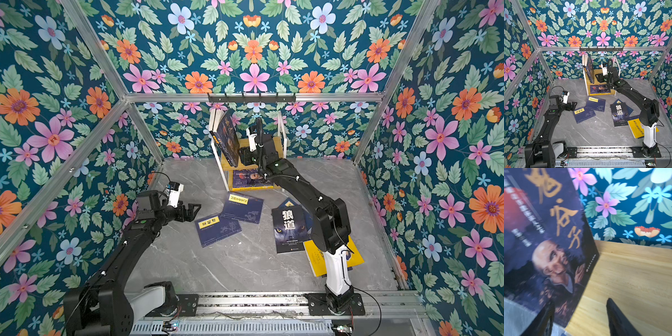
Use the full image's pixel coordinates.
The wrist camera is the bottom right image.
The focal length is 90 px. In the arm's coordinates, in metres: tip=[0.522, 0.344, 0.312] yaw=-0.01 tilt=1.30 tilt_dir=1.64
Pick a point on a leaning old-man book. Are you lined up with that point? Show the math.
Leaning old-man book: pixel (528, 237)
Spot straight below the gripper: (591, 322)
Error right in the image ≈ -0.044 m
Error up in the image ≈ 0.051 m
Image right, in the arm's axes = (cos(yaw), sin(yaw)) = (cos(-0.01), sin(-0.01)) = (1.000, -0.010)
Image up, in the arm's axes = (-sin(yaw), cos(yaw)) = (0.010, 1.000)
Move = error right × image right + error up × image up = -0.044 × (1.000, -0.010) + 0.051 × (0.010, 1.000) = (-0.043, 0.051) m
New position = tip + move = (0.522, 0.344) + (-0.043, 0.051) = (0.479, 0.395) m
Distance to move = √((-0.043)² + 0.051²) = 0.067 m
Lined up (within 0.02 m)? 0.067 ≥ 0.02, so no
